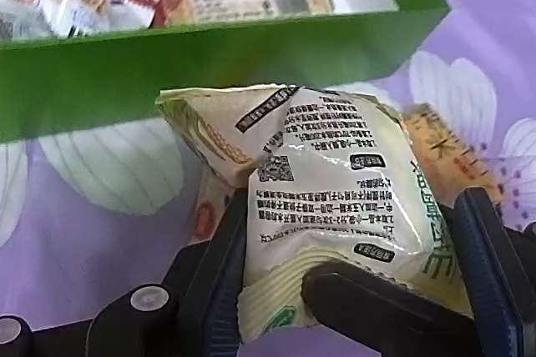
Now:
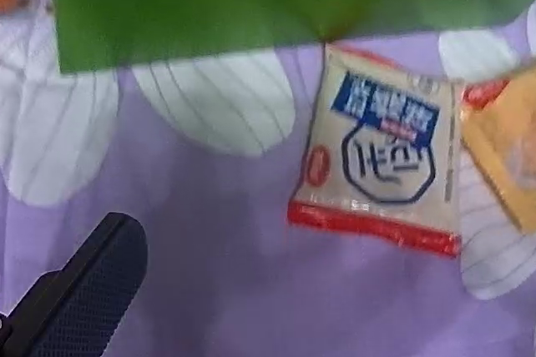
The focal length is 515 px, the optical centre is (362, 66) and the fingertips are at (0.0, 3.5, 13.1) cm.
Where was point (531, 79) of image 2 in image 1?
[408, 128]
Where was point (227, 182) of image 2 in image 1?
[124, 238]
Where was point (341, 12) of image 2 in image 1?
[225, 77]
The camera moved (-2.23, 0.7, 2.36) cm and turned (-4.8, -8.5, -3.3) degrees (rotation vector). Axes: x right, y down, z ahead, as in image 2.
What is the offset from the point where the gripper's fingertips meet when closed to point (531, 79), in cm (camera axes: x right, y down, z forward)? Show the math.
In image 1: (408, 128)
Lens distortion: too large to triangulate
Estimated depth ~ 26.3 cm
Right of the camera ~ 9.0 cm
Down from the camera ~ 0.7 cm
From the fingertips = (right, down, depth) - fingertips = (9.0, 0.7, 26.3) - (0.0, 3.5, 13.1) = (9.0, -2.8, 13.2) cm
Between the fingers? no
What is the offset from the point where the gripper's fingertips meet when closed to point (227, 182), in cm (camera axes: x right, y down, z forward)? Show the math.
In image 1: (124, 238)
Lens distortion: too large to triangulate
Estimated depth ~ 19.2 cm
Right of the camera ~ -5.3 cm
Down from the camera ~ 4.5 cm
From the fingertips = (right, down, depth) - fingertips = (-5.3, 4.5, 19.2) - (0.0, 3.5, 13.1) = (-5.3, 1.0, 6.1) cm
Between the fingers? no
